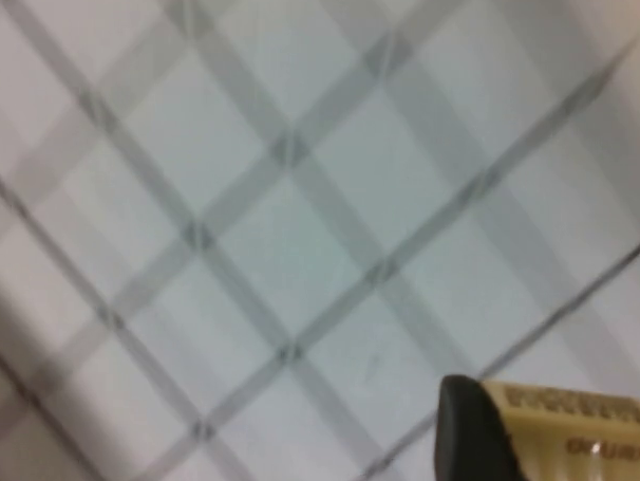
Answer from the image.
Q: Need depth of the eraser at pixel column 575, row 435 from the camera. (in inches) No need to be exact.
A: 4 inches
Q: Between the eraser at pixel column 575, row 435 and pixel column 382, row 186, how far is it? (in inches) No need to be exact.
A: 5 inches
Q: Along the viewing direction, how far away is pixel column 450, row 126? (in inches) No need to be exact.
A: 9 inches
Q: Looking at this photo, what's the depth of pixel column 297, row 470? (in inches) No need to be exact.
A: 9 inches
Q: please estimate depth for pixel column 382, row 186
(in inches) No need to be exact.
A: 9 inches
Q: distance camera pixel column 502, row 57
(in inches) No need to be exact.
A: 8 inches
Q: Depth estimate for pixel column 296, row 225, please. (in inches) No need to be exact.
A: 9 inches
Q: How far from the camera would you say pixel column 263, row 179 is? (in inches) No need to be exact.
A: 9 inches
